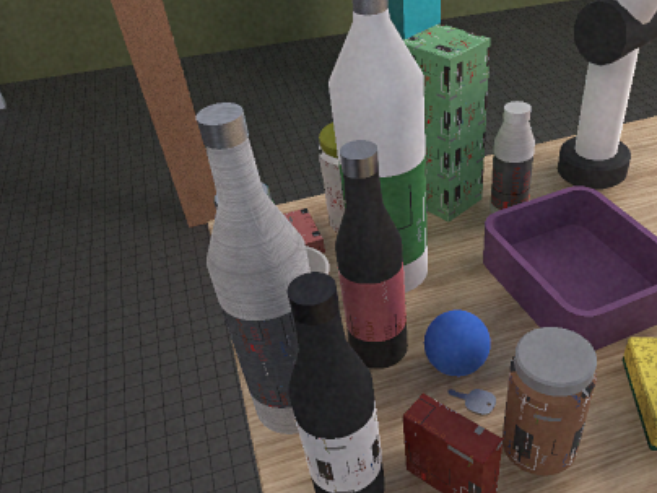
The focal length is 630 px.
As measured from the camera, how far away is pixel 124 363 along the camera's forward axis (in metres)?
1.951

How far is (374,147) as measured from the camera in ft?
1.665

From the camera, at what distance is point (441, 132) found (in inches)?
28.79

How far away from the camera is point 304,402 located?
1.387 feet

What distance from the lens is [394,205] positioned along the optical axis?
634 mm

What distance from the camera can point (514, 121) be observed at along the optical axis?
0.713 metres

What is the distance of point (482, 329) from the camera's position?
578mm

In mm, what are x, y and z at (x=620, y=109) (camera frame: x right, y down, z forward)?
(360, -168, 766)

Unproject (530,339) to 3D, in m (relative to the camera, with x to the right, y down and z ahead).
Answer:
(0.156, 0.071, 0.471)

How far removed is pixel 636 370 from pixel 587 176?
33.1 cm

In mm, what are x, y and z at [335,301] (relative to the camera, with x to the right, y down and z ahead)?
(5, 34, 386)

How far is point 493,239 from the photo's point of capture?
26.97 inches

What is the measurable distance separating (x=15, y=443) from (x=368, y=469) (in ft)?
5.273

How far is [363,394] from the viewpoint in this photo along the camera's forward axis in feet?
1.399
